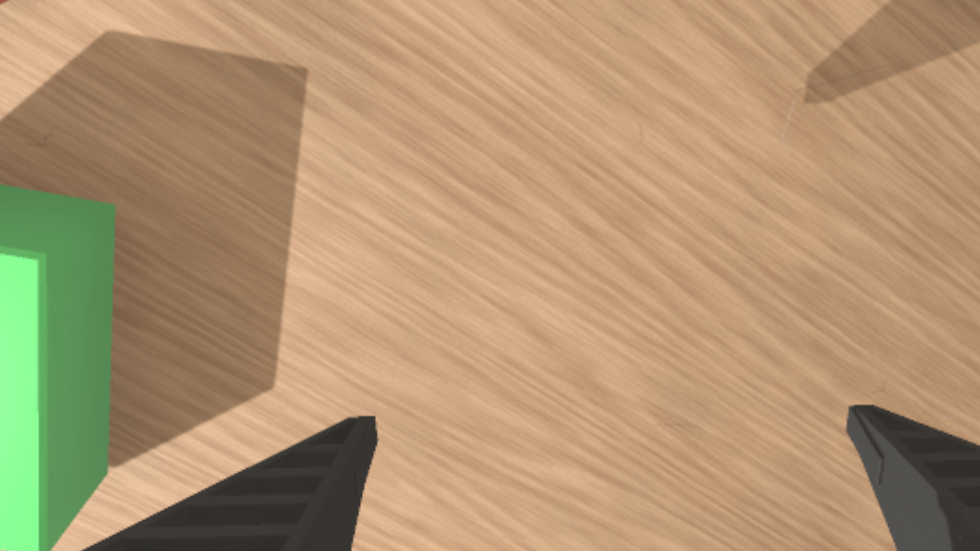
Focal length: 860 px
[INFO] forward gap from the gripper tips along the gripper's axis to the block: 0.019 m
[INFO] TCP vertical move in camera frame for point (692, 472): down
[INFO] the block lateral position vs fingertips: left 0.104 m
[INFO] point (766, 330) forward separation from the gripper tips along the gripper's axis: 0.051 m
